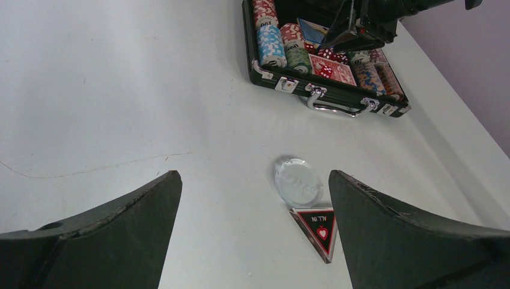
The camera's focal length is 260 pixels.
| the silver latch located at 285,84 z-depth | 36.1cm |
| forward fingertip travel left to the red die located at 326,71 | 27.2cm |
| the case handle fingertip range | 25.9cm |
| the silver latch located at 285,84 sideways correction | right by 4.4cm |
